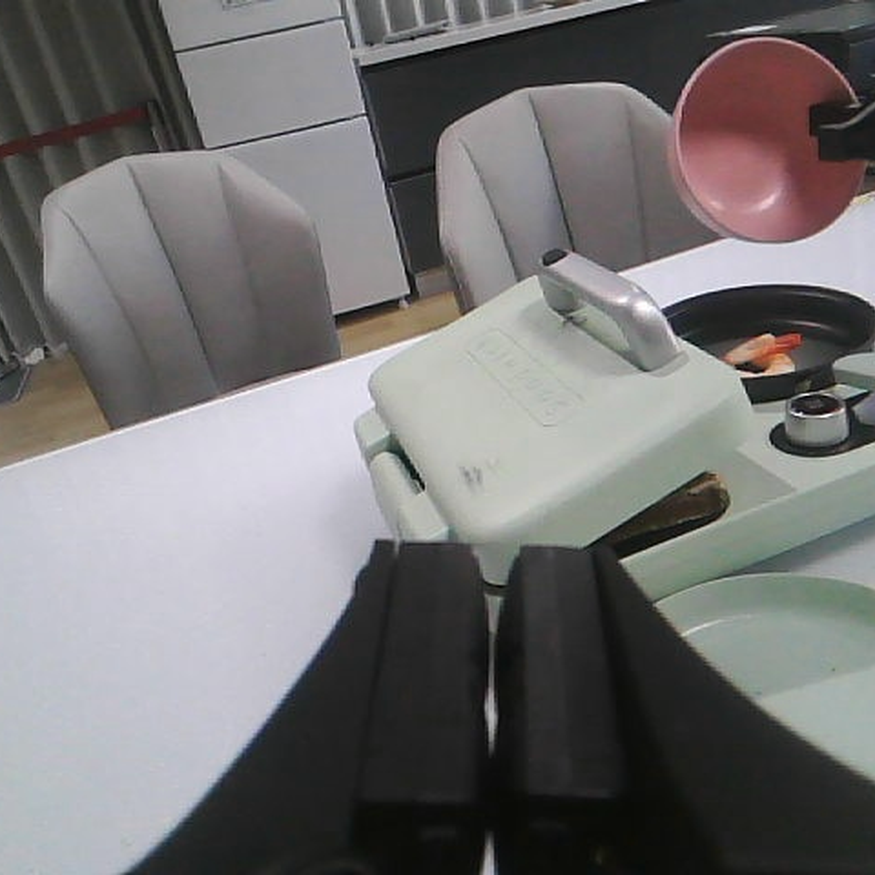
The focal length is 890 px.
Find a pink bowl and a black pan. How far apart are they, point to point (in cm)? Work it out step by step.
Pink bowl: pixel (751, 177), depth: about 59.9 cm
Black pan: pixel (837, 323), depth: about 64.0 cm
Offset in the image plane: about 11.9 cm
Depth offset = 64.0 - 59.9 = 4.1 cm
Straight-line distance = sqrt(offset in the image plane^2 + depth offset^2) = sqrt(11.9^2 + 4.1^2) = 12.6 cm
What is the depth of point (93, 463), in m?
0.829
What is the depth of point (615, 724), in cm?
8.5
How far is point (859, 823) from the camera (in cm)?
6.2
